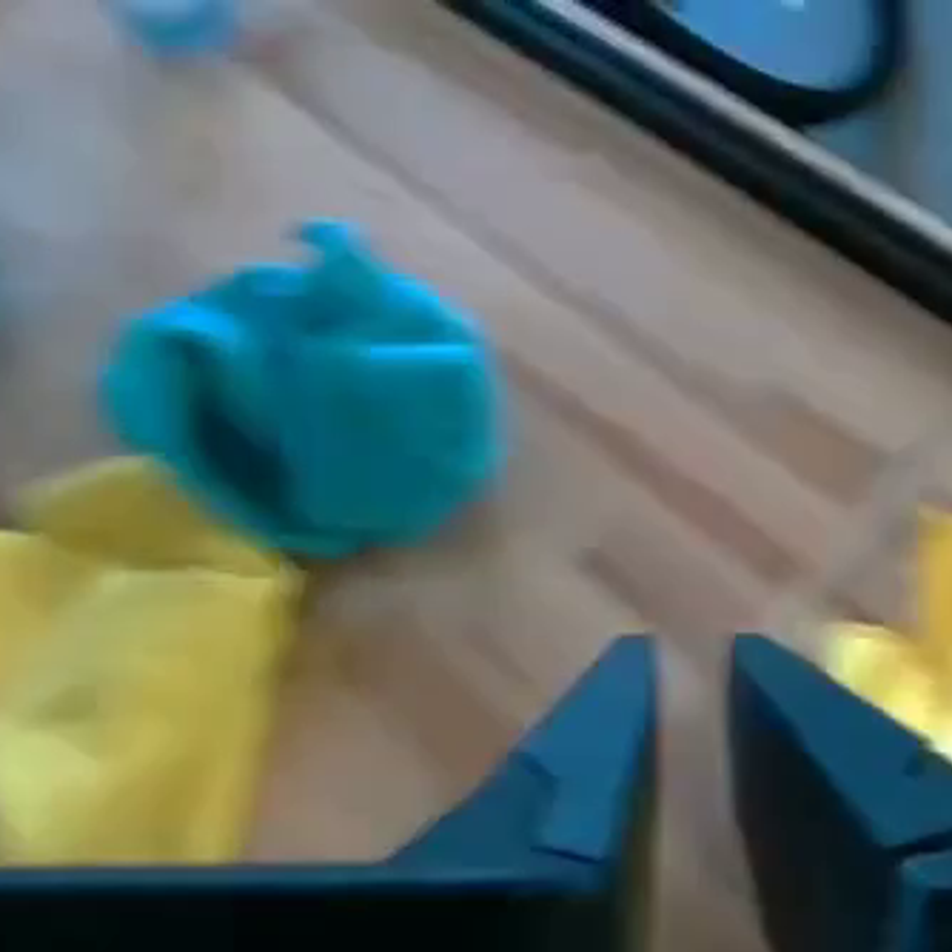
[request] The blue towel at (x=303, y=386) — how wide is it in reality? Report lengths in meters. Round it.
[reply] ~0.12 m
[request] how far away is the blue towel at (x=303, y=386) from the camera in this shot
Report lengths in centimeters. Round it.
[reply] ~33 cm
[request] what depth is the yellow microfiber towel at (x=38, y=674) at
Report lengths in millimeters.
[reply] ~319 mm
